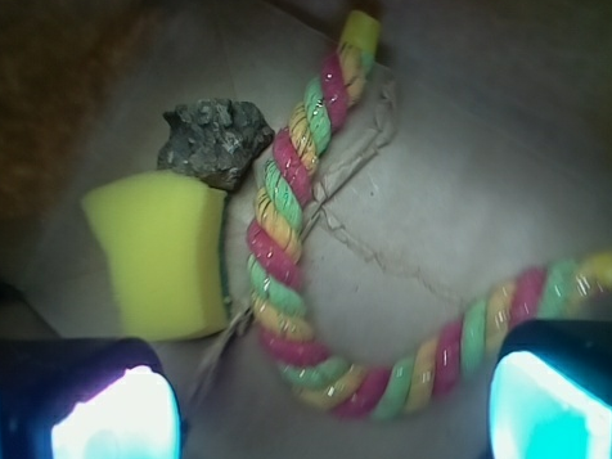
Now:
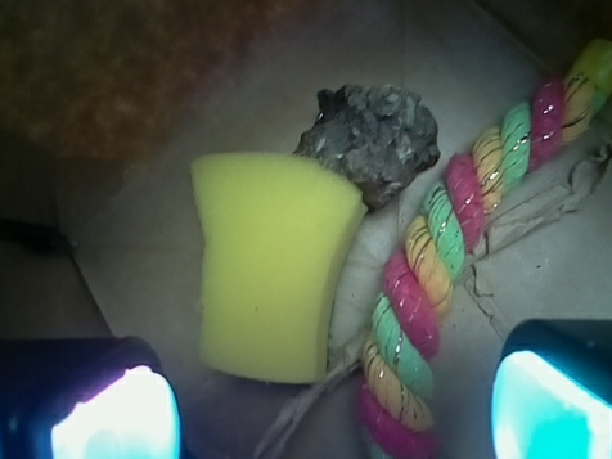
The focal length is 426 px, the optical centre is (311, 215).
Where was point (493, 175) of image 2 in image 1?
[302, 140]
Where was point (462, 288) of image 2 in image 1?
[319, 228]
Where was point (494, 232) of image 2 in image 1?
[327, 179]
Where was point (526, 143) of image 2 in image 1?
[322, 107]
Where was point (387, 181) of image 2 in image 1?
[225, 170]
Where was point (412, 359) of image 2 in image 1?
[278, 291]
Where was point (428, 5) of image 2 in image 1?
[235, 14]
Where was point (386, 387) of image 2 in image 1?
[267, 317]
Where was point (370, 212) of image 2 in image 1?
[233, 193]
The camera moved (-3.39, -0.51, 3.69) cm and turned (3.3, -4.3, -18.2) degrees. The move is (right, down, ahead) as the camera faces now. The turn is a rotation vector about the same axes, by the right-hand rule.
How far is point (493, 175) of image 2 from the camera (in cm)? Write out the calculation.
Same point in image 1: (302, 140)
Lens distortion: small
With the camera's turn undone = (302, 140) rotated by (-3.3, 4.3, 18.2) degrees = (353, 170)
Parallax in x = 353 - 493 = -140 px
Pixels from centre = 353 - 311 = 42 px
Depth = (focal length * move right - pixels from centre * move ahead) / parallax = (426 * (-3.39) - 42 * 3.69) / (-140) = (-1444.14 - 154.98) / (-140) = -1599.12 / (-140) = 11.4 cm
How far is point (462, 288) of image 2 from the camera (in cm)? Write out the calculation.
Same point in image 1: (319, 228)
Lens distortion: small
With the camera's turn undone = (319, 228) rotated by (-3.3, 4.3, 18.2) degrees = (342, 259)
Parallax in x = 342 - 462 = -120 px
Pixels from centre = 342 - 311 = 31 px
Depth = (focal length * move right - pixels from centre * move ahead) / parallax = (426 * (-3.39) - 31 * 3.69) / (-120) = (-1444.14 - 114.39) / (-120) = -1558.53 / (-120) = 13.0 cm
